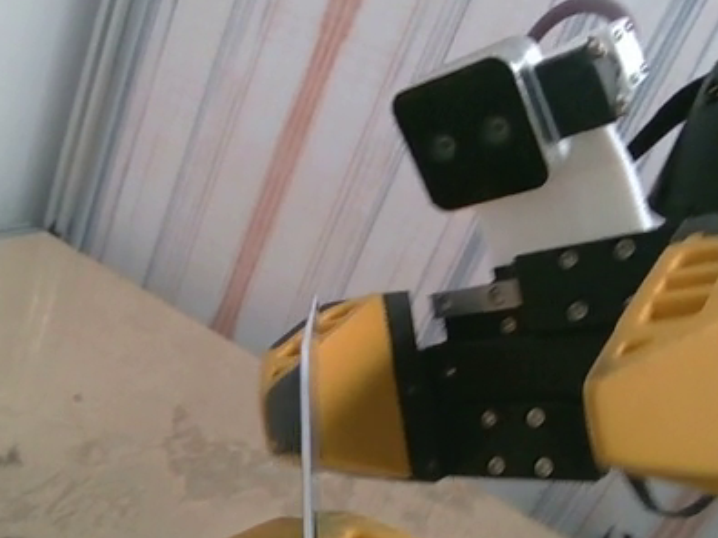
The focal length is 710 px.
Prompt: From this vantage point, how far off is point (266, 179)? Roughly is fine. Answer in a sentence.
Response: Looking through the camera, point (266, 179) is about 80 centimetres away.

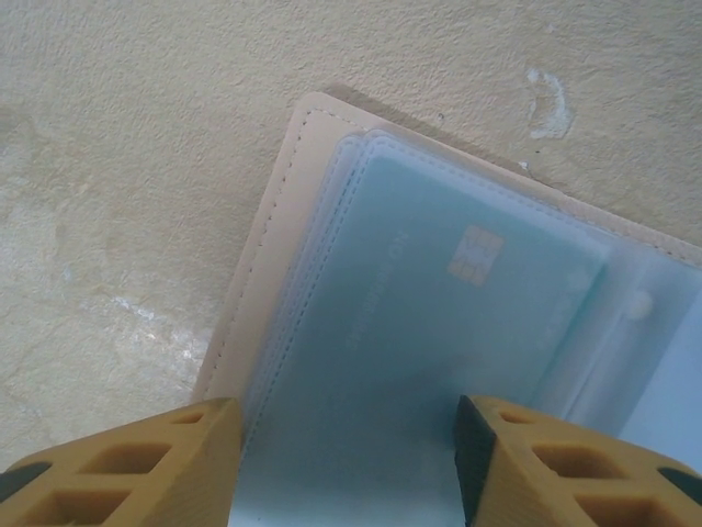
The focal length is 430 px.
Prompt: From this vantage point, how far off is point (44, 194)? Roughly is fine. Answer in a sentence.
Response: Looking through the camera, point (44, 194) is about 10 centimetres away.

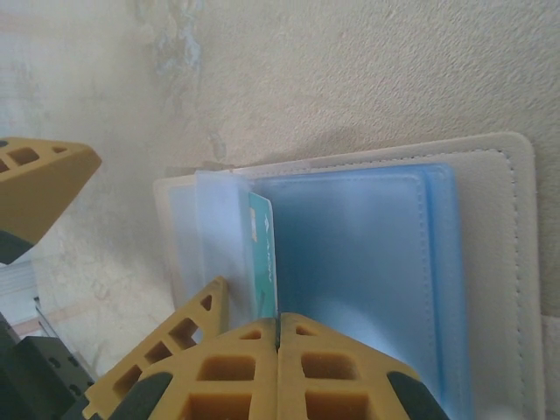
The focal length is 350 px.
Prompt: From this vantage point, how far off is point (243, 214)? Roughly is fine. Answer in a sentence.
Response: Looking through the camera, point (243, 214) is about 14 centimetres away.

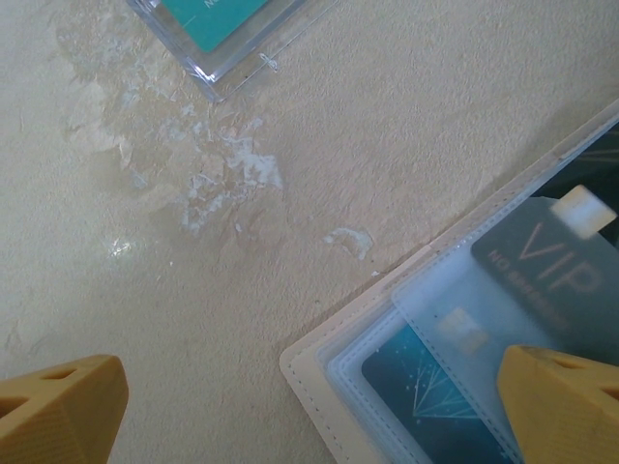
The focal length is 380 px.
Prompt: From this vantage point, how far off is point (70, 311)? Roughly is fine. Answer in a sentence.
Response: Looking through the camera, point (70, 311) is about 15 centimetres away.

